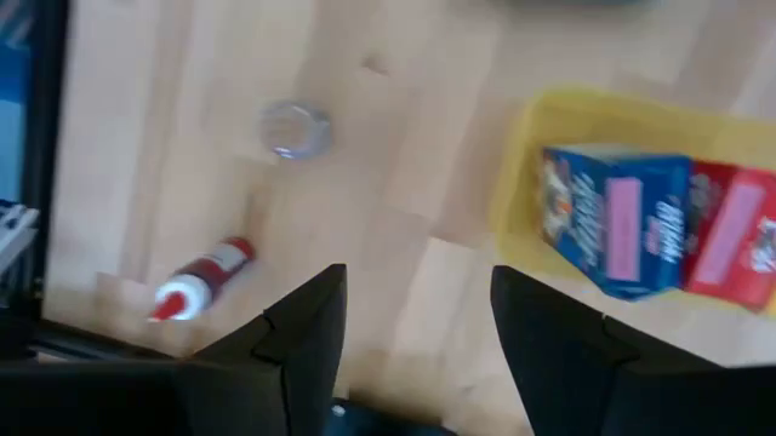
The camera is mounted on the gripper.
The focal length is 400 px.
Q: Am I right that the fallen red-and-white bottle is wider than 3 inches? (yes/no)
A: no
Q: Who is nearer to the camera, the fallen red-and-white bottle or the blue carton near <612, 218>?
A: the blue carton
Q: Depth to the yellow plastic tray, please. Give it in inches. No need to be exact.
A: ~12 inches
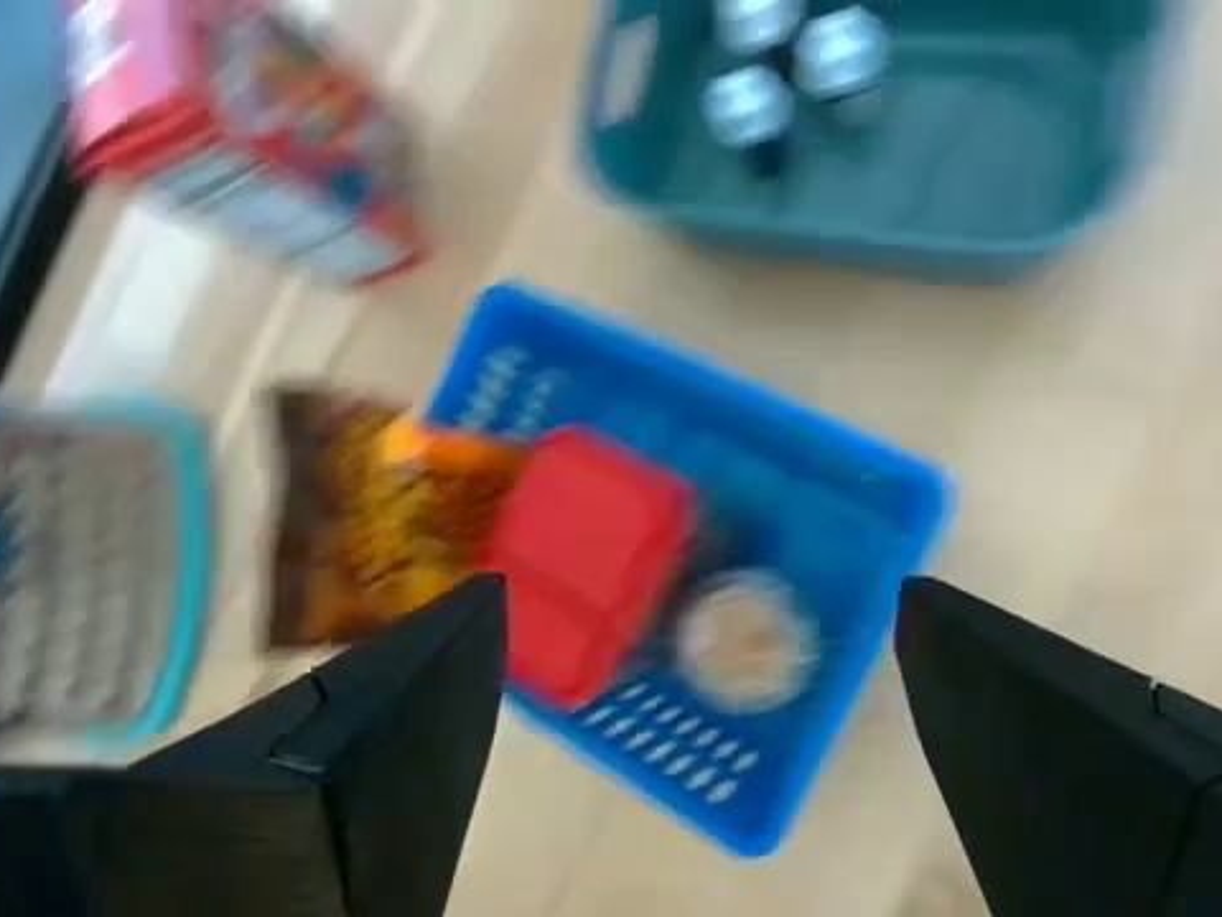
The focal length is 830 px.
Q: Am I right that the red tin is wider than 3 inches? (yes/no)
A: no
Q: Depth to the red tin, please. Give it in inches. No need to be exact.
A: ~8 inches
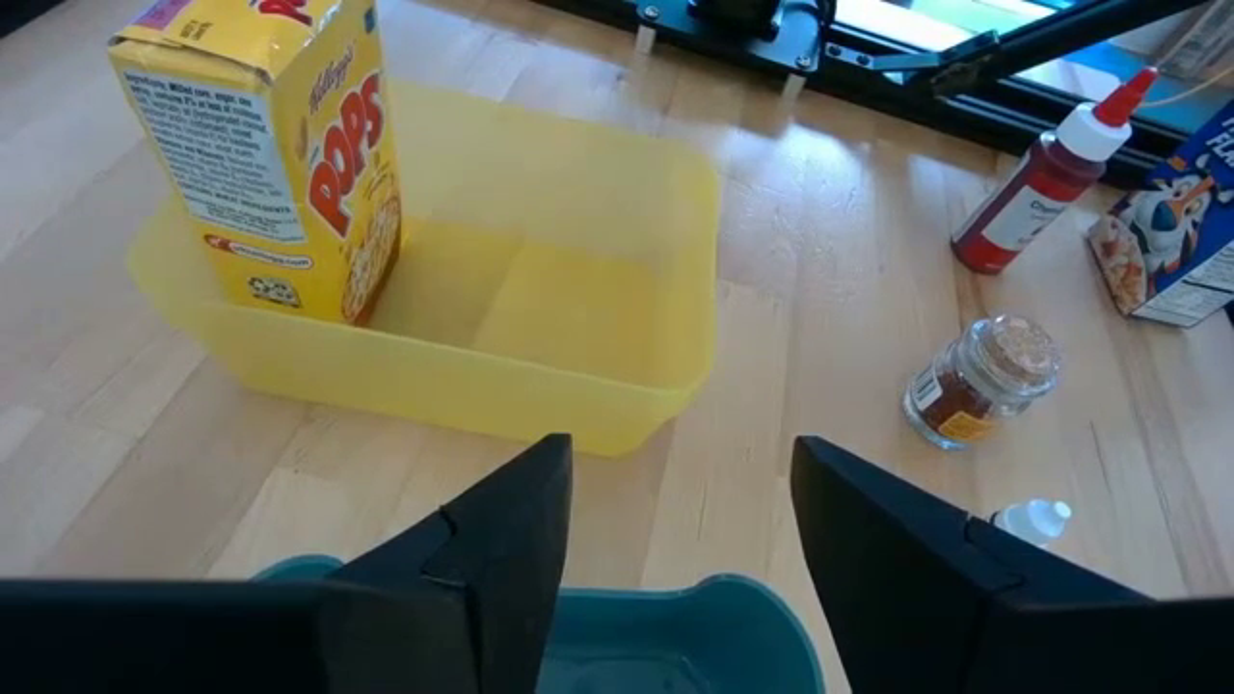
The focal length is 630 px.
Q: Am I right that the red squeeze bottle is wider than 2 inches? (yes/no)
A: no
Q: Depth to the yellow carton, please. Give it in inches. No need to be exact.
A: ~7 inches
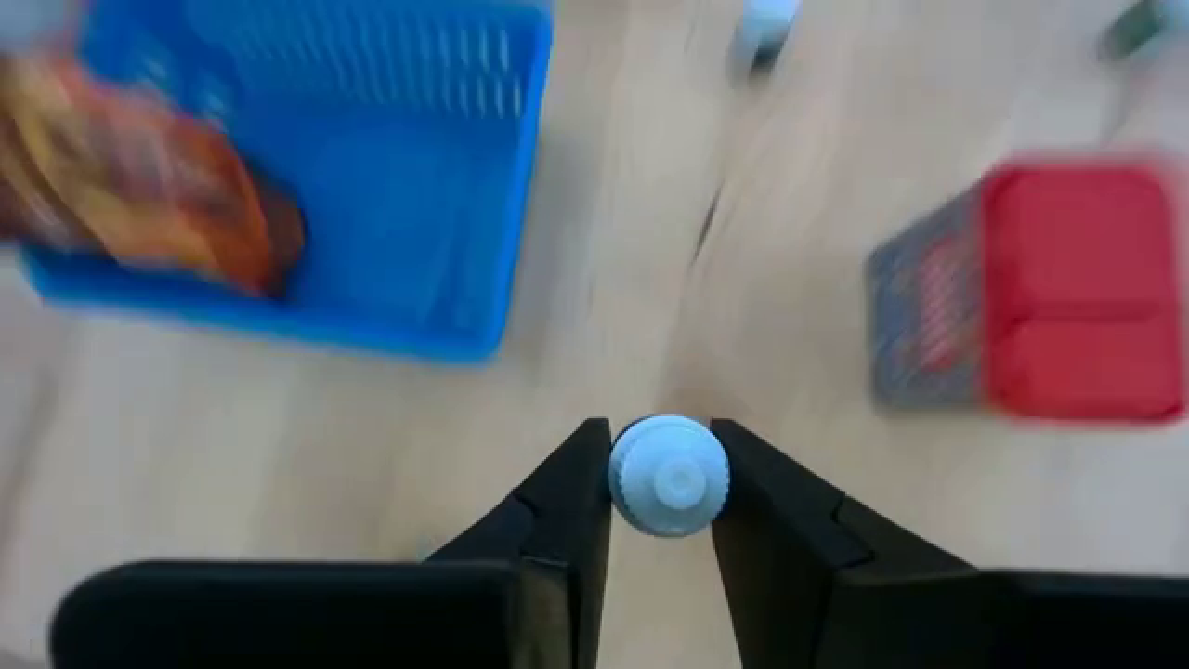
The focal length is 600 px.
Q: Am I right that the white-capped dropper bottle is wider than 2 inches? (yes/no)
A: no
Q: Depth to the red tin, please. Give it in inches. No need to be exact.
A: ~6 inches
